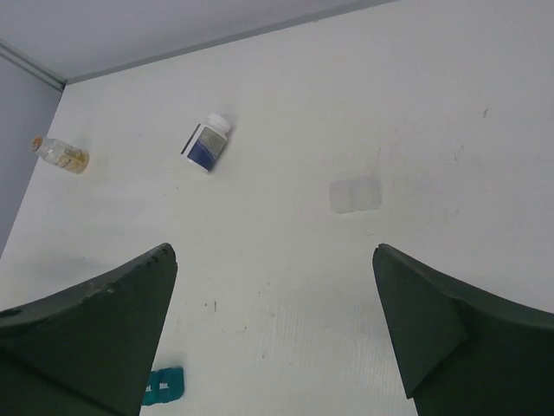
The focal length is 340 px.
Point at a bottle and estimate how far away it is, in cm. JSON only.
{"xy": [56, 152], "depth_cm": 66.1}
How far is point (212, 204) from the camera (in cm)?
52.5
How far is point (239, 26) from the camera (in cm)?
61.9
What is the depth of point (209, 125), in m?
0.514
